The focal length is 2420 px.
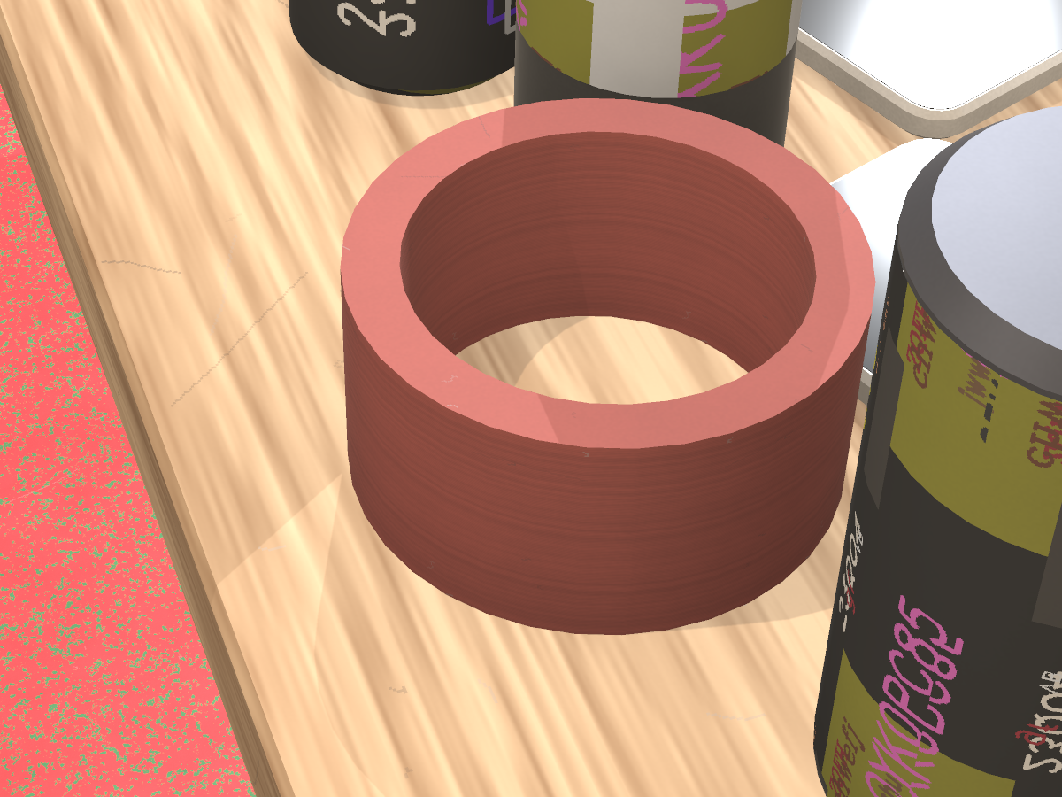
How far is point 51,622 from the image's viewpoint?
1551 mm

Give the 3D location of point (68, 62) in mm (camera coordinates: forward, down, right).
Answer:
(561, -78, -107)

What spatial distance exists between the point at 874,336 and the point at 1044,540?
6.16 inches

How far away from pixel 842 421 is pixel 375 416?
0.084 metres

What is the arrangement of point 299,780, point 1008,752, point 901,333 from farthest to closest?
1. point 299,780
2. point 1008,752
3. point 901,333

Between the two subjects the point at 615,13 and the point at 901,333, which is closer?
the point at 901,333

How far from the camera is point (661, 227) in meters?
0.483

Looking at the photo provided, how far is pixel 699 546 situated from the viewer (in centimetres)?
42.8

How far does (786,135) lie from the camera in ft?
1.798

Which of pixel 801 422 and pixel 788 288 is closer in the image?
pixel 801 422

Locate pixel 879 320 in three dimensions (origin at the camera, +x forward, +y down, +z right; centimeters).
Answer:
(49.1, -1.6, 7.1)

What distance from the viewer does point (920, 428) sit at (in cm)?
34.0

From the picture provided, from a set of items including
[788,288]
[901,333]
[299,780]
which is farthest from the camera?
[788,288]

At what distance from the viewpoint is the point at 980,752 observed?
1.208 ft

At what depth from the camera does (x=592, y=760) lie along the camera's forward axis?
41.9 cm

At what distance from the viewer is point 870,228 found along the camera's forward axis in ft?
1.680

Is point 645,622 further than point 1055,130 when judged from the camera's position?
Yes

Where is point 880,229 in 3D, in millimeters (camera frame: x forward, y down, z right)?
(512, -36, 74)

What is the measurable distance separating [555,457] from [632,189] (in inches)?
3.42

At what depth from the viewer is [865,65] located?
1.817 feet

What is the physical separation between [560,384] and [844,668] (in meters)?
0.117

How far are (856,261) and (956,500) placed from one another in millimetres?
110

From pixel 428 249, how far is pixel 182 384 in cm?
6.0
